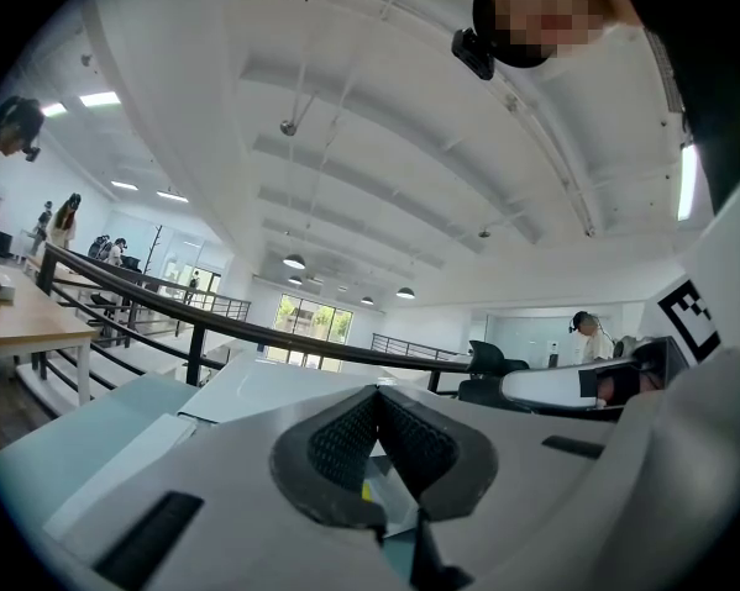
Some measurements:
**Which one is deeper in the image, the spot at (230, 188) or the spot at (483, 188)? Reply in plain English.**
The spot at (230, 188) is the farther one.

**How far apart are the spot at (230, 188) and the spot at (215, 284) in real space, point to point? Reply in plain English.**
Roughly 8.6 feet.

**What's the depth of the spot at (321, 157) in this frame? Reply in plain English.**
The depth is 9.6 feet.

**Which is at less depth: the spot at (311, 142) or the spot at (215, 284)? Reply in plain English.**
Going with the spot at (311, 142).

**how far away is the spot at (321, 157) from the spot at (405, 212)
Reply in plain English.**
~6.6 feet

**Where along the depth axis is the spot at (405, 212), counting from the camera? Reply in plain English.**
That's 12.4 feet.

